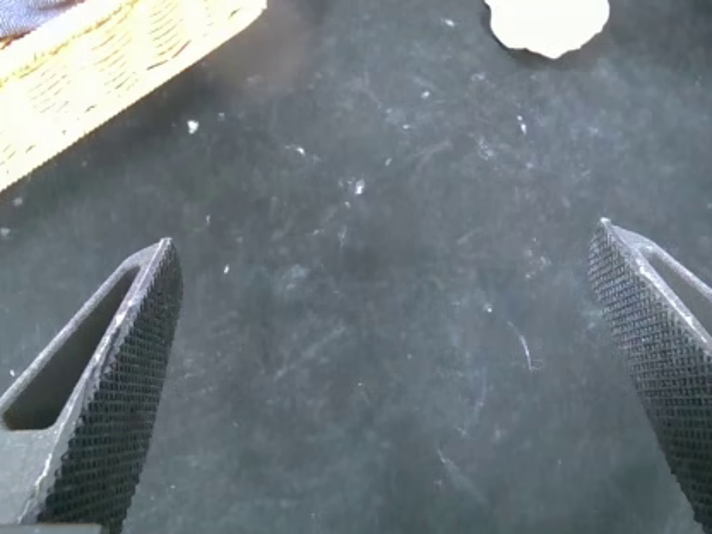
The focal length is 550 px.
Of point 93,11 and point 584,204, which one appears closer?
point 93,11

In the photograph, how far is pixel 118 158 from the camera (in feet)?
0.887

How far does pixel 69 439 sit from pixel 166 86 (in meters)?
0.251

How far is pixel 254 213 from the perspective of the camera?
0.271m

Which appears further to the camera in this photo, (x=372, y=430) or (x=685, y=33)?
(x=685, y=33)

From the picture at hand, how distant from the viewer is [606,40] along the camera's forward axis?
332 mm

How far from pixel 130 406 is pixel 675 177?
0.313 metres

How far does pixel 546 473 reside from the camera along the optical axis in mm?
251

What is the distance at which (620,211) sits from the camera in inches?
11.73

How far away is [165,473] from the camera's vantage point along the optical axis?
0.755 ft

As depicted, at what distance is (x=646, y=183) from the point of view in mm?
305

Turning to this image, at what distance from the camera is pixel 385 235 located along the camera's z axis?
0.276 meters

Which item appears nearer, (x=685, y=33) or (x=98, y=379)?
(x=98, y=379)

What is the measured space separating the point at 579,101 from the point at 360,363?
0.642ft

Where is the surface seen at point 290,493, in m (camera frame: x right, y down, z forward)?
(-0.028, 0.097, 0.234)

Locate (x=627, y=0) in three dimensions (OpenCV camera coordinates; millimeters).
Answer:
(167, -164, 344)

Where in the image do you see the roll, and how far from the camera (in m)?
(545, 4), 0.331 m
